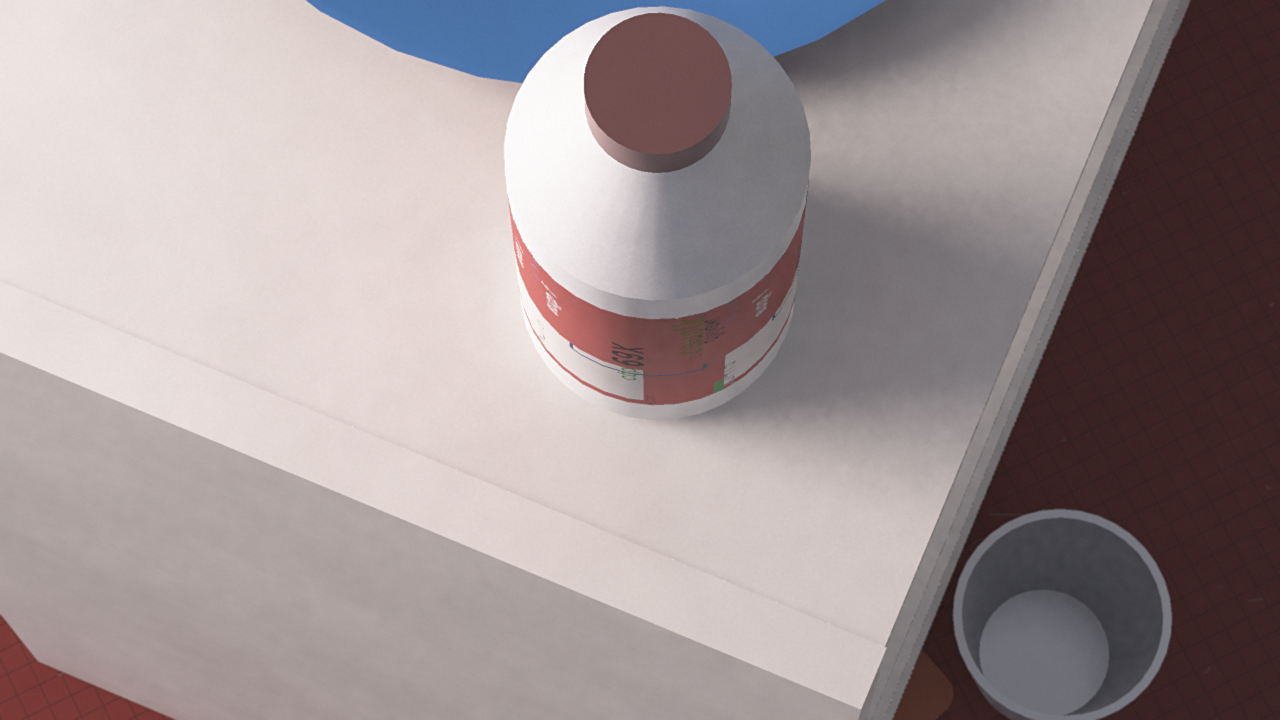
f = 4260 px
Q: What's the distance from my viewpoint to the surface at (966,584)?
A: approximately 1.509 m
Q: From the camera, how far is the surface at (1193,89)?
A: approximately 1.635 m
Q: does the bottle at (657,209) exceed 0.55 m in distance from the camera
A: yes
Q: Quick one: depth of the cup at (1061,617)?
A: approximately 1.581 m
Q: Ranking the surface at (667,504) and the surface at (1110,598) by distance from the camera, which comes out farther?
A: the surface at (1110,598)
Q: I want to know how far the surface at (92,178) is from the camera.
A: approximately 1.017 m
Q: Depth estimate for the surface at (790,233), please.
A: approximately 0.908 m
